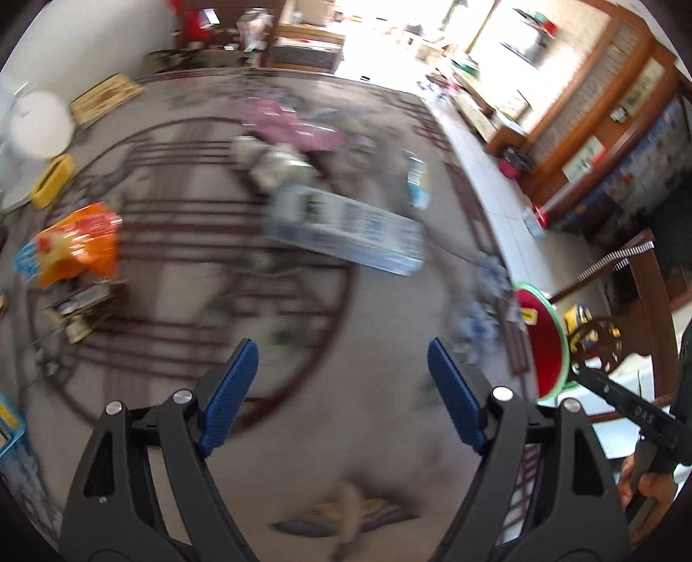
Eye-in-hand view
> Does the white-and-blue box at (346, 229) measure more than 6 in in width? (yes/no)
no
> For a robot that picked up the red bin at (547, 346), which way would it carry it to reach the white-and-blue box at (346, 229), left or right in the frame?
left
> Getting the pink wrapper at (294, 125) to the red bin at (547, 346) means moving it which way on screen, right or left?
right
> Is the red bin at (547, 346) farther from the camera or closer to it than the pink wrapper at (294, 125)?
farther
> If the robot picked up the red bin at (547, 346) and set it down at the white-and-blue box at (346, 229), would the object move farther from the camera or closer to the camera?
closer
